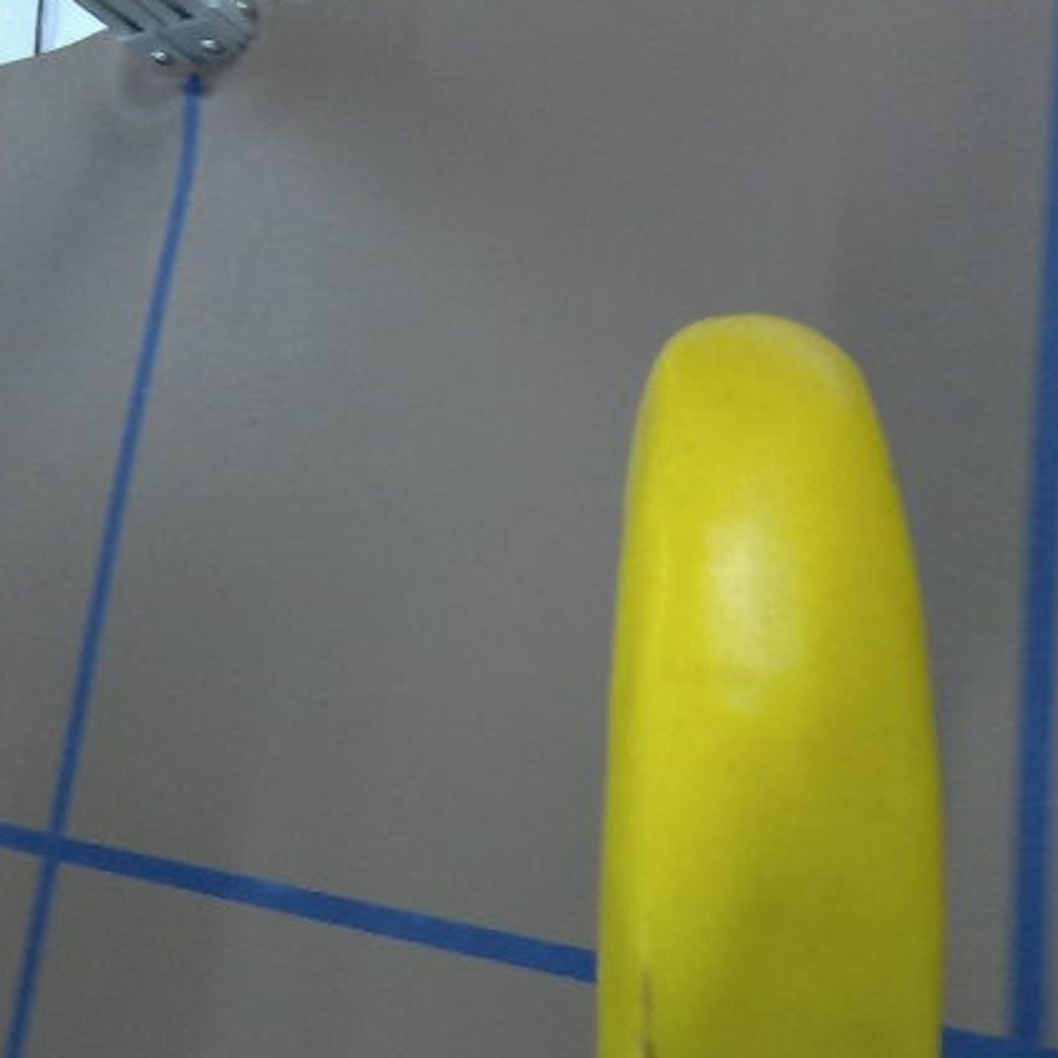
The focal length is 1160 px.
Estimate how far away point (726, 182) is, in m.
0.404
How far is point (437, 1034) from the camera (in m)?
0.396
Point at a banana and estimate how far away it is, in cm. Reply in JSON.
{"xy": [769, 898], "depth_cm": 11.9}
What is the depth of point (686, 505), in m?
0.139
